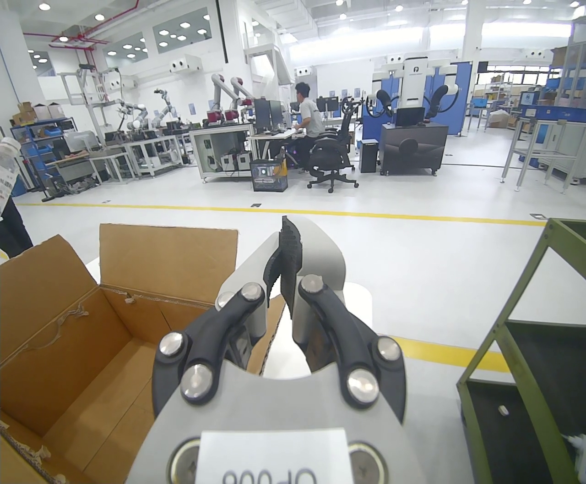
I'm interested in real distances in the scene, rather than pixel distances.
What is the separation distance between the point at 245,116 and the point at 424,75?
8.625 feet

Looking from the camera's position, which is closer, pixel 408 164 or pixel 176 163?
pixel 408 164

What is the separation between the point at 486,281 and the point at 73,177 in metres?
5.99

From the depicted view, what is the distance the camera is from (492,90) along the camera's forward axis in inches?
200.35

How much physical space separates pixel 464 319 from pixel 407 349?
0.40m

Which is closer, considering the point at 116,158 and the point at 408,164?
the point at 408,164

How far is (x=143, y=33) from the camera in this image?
511.3 cm

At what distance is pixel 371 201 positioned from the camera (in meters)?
2.47

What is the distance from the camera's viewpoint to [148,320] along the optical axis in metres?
0.41

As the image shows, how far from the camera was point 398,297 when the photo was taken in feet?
4.20

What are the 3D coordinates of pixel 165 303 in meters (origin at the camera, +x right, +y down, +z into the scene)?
(-0.205, 0.118, 0.363)

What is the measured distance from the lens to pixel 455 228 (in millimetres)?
1838

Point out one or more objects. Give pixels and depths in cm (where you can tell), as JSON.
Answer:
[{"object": "tabletop", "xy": [357, 298], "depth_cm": 52.8}, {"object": "box", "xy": [69, 330], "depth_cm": 36.3}, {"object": "green cart", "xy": [526, 344]}]

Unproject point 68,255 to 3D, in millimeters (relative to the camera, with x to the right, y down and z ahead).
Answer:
(-389, 40, 370)

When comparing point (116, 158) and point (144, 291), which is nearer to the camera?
point (144, 291)

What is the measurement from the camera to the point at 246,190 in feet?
10.40

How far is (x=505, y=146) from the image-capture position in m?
3.98

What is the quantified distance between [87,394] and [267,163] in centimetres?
287.5
